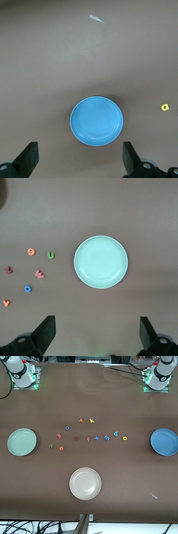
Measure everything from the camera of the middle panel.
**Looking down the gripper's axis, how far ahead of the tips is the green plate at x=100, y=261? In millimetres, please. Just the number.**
395

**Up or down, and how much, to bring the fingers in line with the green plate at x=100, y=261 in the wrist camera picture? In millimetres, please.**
up by 36

